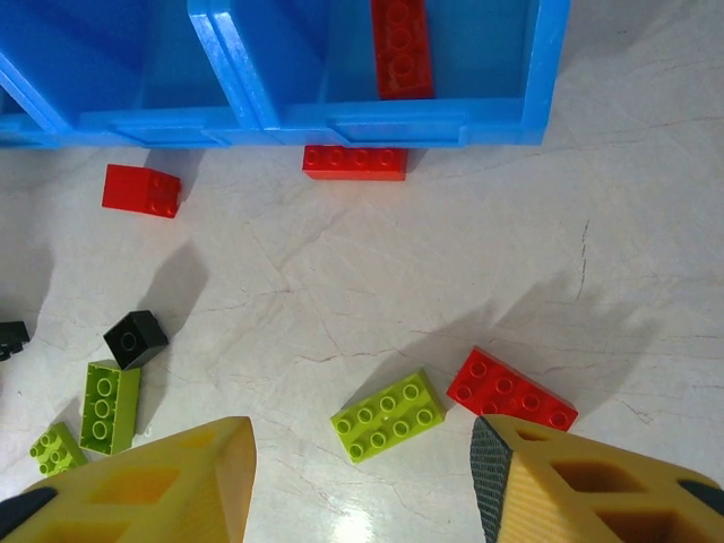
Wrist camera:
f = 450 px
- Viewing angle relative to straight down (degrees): 16
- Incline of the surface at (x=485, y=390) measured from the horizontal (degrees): 2
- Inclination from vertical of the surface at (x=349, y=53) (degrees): 89
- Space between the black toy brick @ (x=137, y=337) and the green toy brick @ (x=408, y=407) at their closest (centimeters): 13.7
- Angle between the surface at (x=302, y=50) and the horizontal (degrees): 89
